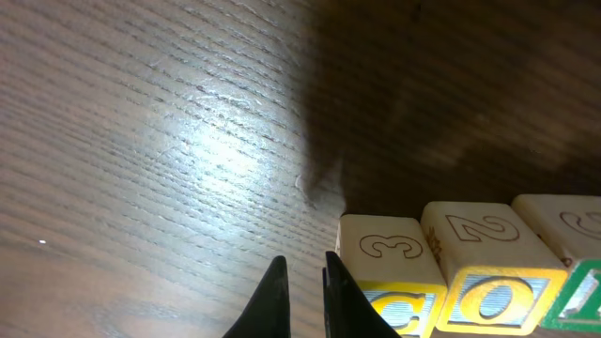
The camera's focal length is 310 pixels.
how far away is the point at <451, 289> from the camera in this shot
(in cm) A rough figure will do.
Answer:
about 8 cm
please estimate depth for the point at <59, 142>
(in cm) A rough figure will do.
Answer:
about 11 cm
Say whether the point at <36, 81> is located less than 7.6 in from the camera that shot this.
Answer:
yes
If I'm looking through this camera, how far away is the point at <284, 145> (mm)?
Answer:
about 102 mm
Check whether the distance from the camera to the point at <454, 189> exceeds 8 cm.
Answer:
yes
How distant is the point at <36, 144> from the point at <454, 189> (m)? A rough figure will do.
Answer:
about 0.15 m
